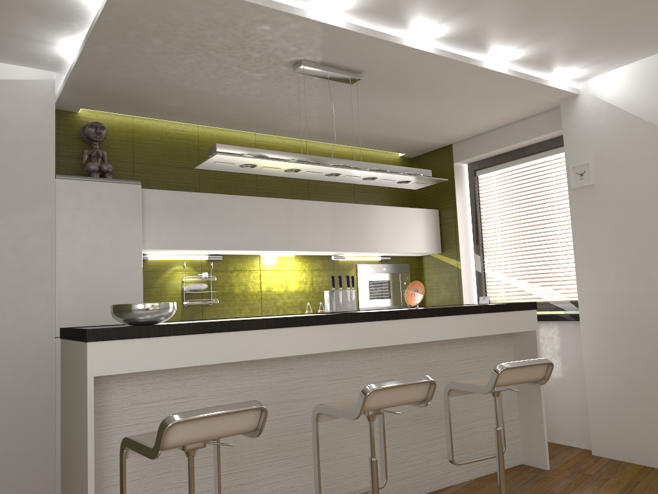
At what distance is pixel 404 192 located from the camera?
586 cm

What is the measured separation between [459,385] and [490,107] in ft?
7.96

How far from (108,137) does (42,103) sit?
2.26 feet

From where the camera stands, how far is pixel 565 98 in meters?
4.37

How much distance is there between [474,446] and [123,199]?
2862 millimetres

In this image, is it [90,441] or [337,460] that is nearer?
[90,441]

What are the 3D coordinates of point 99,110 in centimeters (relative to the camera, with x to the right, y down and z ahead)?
(-167, -99, 415)

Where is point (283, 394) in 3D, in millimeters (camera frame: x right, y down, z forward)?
(-242, 787, 3042)

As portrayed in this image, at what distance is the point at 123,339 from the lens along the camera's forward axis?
7.93 ft

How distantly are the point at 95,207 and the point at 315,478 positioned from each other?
7.38ft

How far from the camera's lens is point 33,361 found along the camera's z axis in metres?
3.41

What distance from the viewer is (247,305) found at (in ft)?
15.5

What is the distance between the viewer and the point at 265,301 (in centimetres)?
484

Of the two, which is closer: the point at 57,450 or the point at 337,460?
the point at 337,460

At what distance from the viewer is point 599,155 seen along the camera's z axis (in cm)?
415

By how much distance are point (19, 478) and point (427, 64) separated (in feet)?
11.5

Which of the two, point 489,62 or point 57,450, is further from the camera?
point 489,62

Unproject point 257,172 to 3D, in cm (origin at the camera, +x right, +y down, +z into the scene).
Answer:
(-42, -44, 338)

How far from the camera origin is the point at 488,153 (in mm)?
5186

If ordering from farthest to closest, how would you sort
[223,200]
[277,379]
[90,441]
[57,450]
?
[223,200], [57,450], [277,379], [90,441]

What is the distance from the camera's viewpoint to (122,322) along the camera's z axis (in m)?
2.73

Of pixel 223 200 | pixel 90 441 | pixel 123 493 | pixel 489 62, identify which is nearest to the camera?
pixel 123 493

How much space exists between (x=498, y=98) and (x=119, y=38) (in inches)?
106
